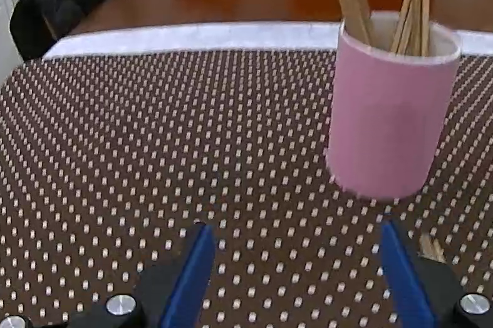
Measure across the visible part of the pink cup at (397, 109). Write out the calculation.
Real size ≈ 7.3 cm
Opposite edges: (332, 103), (445, 115)
Apparent size = √((445 - 332)² + (115 - 103)²) = 114 px
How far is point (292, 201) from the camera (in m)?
0.259
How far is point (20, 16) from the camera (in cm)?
54.5
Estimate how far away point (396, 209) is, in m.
0.255
